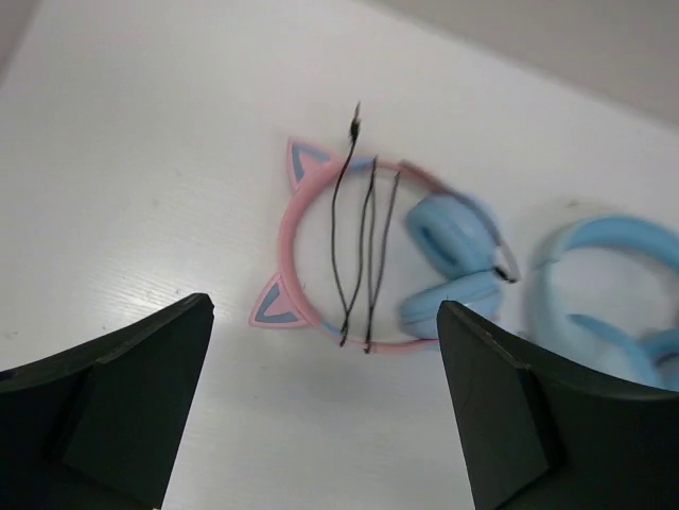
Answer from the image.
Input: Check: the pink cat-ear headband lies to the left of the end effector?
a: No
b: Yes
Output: b
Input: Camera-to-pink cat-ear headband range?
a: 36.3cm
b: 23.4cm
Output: a
